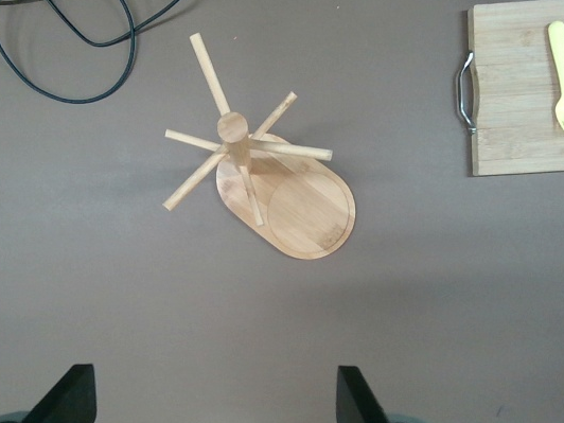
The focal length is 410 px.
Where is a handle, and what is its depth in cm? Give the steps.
Location: (558, 29)
Endpoints: (556, 21), (563, 94)
Size in pixels = sqrt((563 - 556)^2 + (94 - 21)^2) = 73 px
Physical size ≈ 10.0 cm
Distance from the camera = focal length * physical size / size in pixels = 410 * 10.0 / 73 = 56.2 cm
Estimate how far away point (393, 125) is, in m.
0.602
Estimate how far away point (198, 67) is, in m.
0.606
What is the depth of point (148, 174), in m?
0.617
